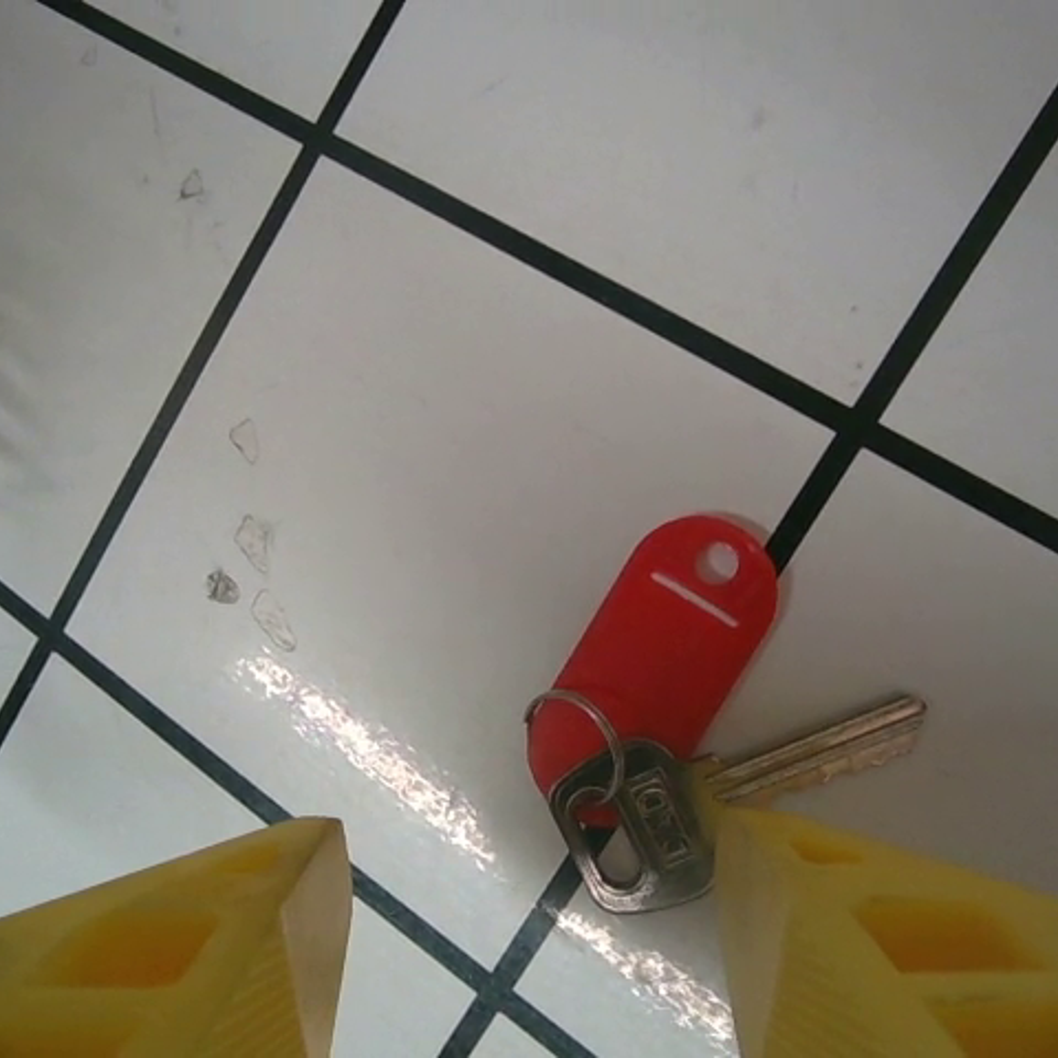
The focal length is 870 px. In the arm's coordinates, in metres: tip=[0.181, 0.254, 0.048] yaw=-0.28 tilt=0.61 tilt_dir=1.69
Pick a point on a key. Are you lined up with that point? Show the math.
Key: pixel (646, 821)
Spot straight below the gripper: (592, 794)
Error right in the picture ≈ 0.007 m
Error up in the picture ≈ -0.004 m
Picture right, in the arm's axes = (cos(yaw), sin(yaw)) = (cos(-0.28), sin(-0.28)) = (0.961, -0.276)
Picture up, in the arm's axes = (-sin(yaw), cos(yaw)) = (0.276, 0.961)
Move = error right × picture right + error up × picture up = 0.007 × (0.961, -0.276) + (-0.004) × (0.276, 0.961) = (0.006, -0.006) m
New position = tip + move = (0.181, 0.254) + (0.006, -0.006) = (0.187, 0.248) m
Length of the move = √(0.006² + (-0.006)²) = 0.008 m
Lined up (within 0.02 m)? 0.008 < 0.02, so yes
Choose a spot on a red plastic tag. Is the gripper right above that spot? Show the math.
Red plastic tag: pixel (662, 629)
Spot straight below the gripper: (592, 794)
Error right in the picture ≈ 0.011 m
Error up in the picture ≈ 0.024 m
Picture right, in the arm's axes = (cos(yaw), sin(yaw)) = (cos(-0.28), sin(-0.28)) = (0.961, -0.276)
Picture up, in the arm's axes = (-sin(yaw), cos(yaw)) = (0.276, 0.961)
Move = error right × picture right + error up × picture up = 0.011 × (0.961, -0.276) + 0.024 × (0.276, 0.961) = (0.017, 0.020) m
New position = tip + move = (0.181, 0.254) + (0.017, 0.020) = (0.198, 0.274) m
Length of the move = √(0.017² + 0.020²) = 0.026 m
Lined up (within 0.02 m)? 0.026 ≥ 0.02, so no
